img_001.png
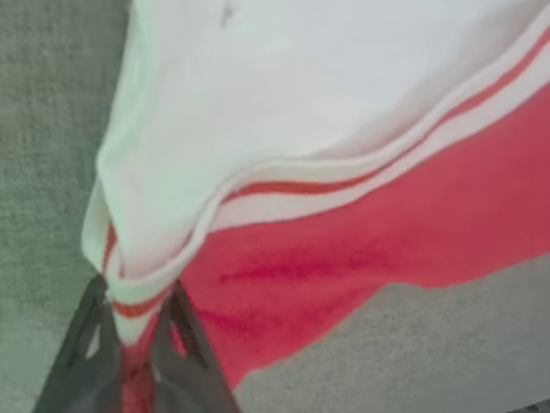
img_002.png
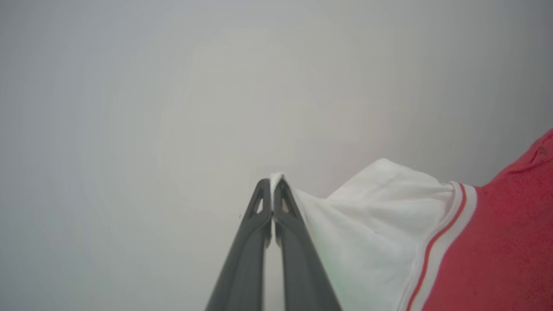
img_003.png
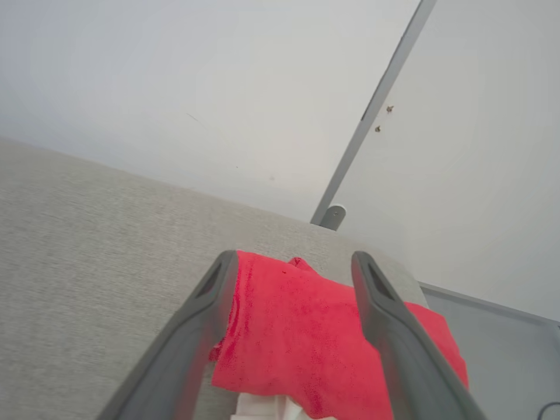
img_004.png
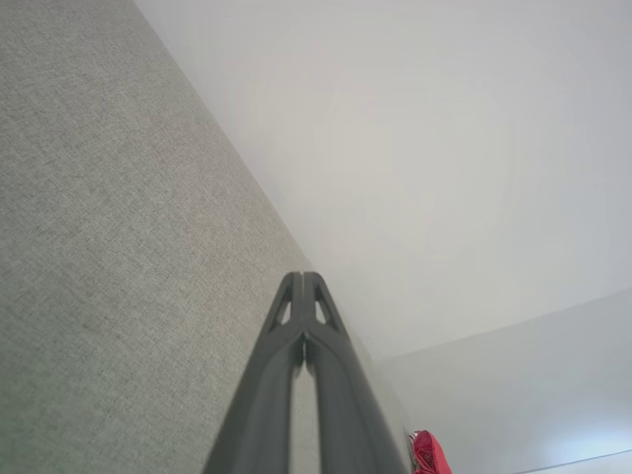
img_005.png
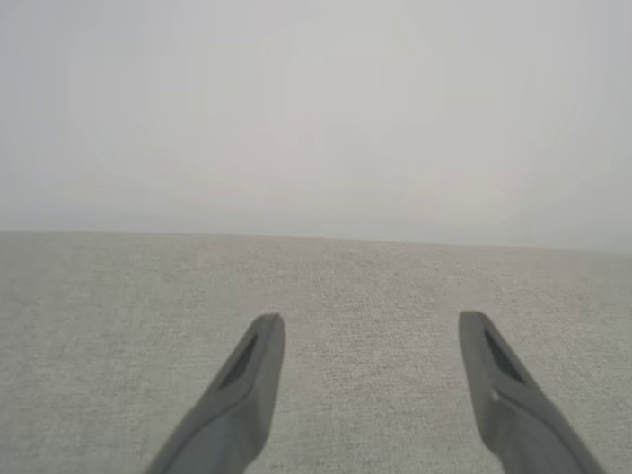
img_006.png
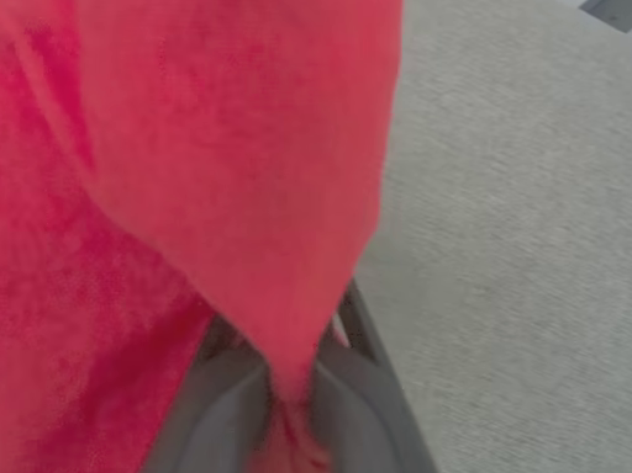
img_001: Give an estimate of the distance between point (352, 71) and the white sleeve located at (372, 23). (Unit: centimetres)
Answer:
0.9 centimetres
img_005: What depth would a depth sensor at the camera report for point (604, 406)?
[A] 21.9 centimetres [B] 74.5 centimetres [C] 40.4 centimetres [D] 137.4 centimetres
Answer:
A
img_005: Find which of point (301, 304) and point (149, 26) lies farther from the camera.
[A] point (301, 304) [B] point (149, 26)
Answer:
B
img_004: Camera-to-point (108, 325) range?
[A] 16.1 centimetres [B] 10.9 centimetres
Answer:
A
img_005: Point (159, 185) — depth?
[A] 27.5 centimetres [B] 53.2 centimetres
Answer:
B
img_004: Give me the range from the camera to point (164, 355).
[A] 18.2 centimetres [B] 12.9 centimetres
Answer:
A
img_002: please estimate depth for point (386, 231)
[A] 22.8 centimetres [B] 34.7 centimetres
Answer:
A
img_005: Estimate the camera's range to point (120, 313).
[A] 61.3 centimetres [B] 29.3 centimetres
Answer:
B
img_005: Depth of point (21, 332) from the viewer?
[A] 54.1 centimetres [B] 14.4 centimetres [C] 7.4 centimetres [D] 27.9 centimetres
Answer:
D
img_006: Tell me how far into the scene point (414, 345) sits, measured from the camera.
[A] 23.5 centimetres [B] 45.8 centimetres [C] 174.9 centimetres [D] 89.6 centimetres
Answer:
A
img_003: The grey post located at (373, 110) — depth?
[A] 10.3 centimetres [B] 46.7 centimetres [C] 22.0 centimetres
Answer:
B
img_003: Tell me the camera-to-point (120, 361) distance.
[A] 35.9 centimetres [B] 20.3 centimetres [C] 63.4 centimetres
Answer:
B
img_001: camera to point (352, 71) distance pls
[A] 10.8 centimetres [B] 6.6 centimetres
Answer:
A
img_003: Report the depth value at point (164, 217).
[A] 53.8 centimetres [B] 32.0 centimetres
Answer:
B
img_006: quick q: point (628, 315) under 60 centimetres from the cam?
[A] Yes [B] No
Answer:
A
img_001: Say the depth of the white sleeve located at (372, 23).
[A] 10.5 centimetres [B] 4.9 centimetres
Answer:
A
